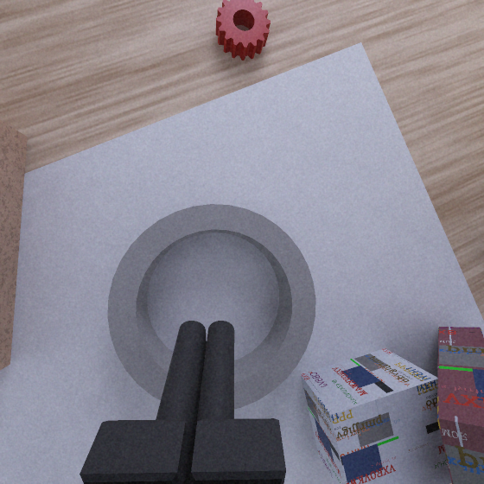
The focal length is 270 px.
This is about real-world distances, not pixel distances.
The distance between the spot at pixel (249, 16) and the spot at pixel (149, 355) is 8 inches.
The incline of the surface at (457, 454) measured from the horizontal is 45 deg.
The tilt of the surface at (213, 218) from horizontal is 0 deg.
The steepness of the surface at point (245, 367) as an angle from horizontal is 90 deg.
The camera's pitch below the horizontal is 82 deg.
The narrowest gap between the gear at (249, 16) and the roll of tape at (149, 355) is 4 inches.
